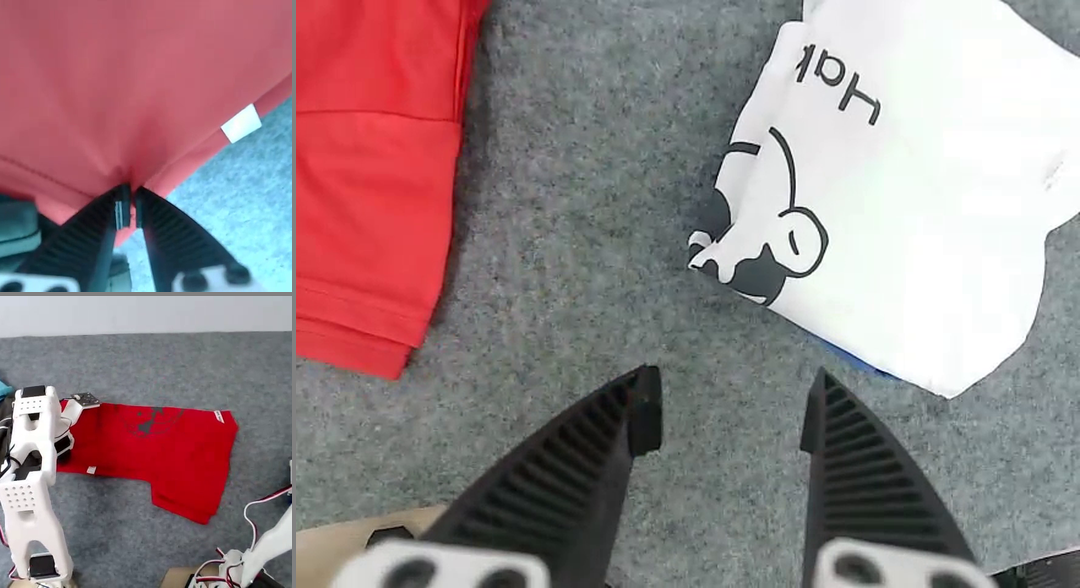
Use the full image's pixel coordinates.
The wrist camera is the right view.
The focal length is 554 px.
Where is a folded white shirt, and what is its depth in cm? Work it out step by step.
Pixel: (909, 186)
Endpoints: (746, 101), (1050, 233)
Span in the image = sqrt((1050 - 746)^2 + (233 - 101)^2) = 331 px
True span: about 14.0 cm
Depth = focal length * true span / span in the image = 554 * 14.0 / 331 = 23.4 cm
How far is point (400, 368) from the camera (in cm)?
24.7
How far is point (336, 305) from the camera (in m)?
0.24
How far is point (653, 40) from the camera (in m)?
0.24
